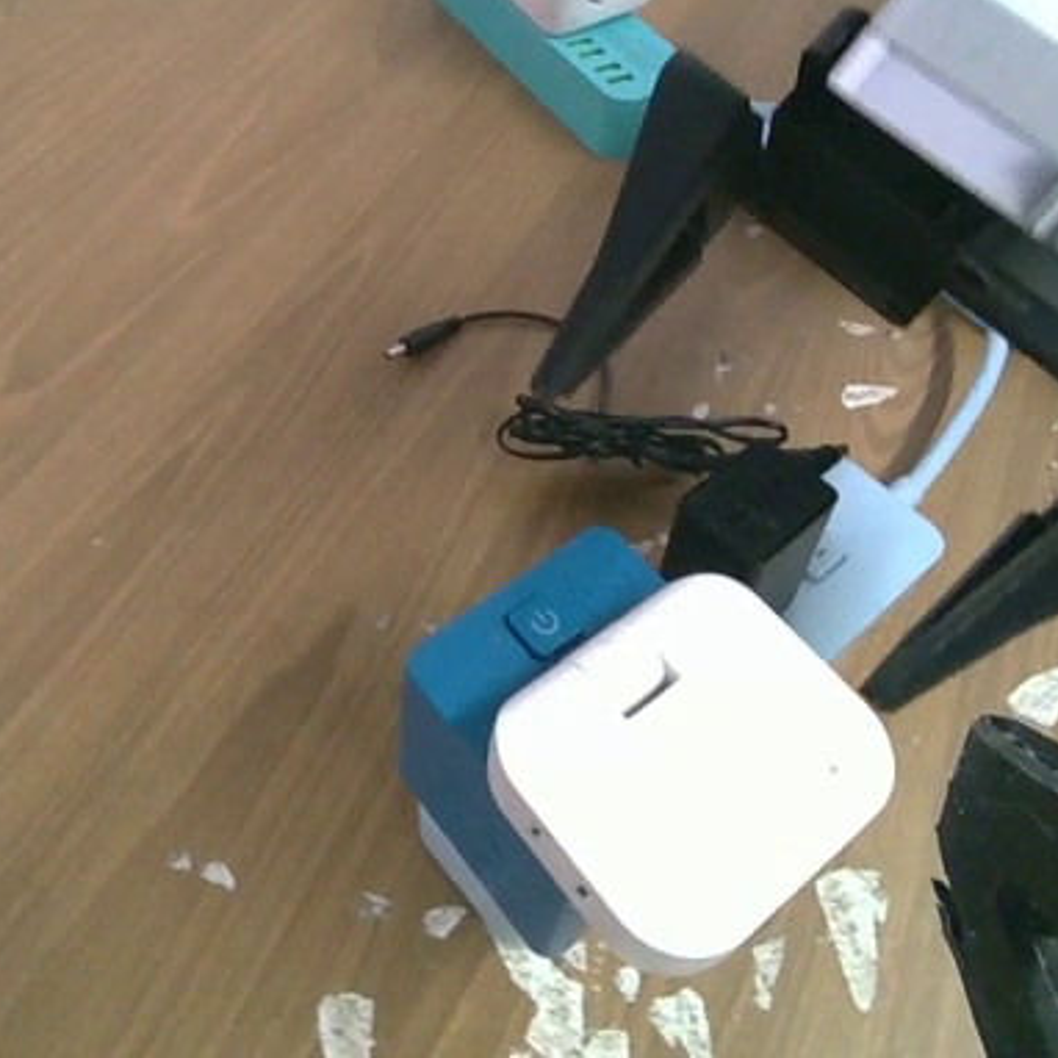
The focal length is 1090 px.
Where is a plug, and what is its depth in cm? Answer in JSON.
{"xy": [749, 524], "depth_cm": 25.9}
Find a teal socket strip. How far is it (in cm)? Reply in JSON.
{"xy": [596, 76], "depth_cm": 46.1}
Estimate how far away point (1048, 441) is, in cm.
37.9
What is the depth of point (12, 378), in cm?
38.0
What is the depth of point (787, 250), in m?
0.44
